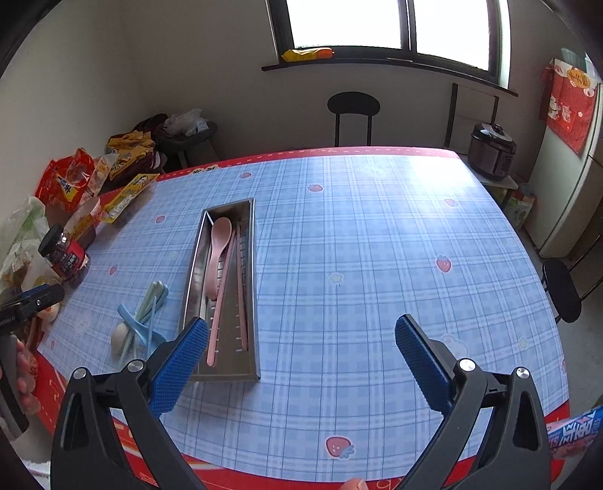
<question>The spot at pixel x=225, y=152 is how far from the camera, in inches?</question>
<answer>50 inches</answer>
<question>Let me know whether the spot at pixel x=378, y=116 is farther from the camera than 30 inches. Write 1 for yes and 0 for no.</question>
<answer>1</answer>
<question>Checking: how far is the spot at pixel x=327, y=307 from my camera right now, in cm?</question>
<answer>28 centimetres</answer>
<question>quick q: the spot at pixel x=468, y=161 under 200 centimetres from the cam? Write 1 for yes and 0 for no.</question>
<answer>1</answer>
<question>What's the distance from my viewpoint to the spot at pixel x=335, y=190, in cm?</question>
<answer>43 centimetres</answer>
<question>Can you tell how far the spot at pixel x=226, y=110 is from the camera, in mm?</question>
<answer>1078 millimetres</answer>
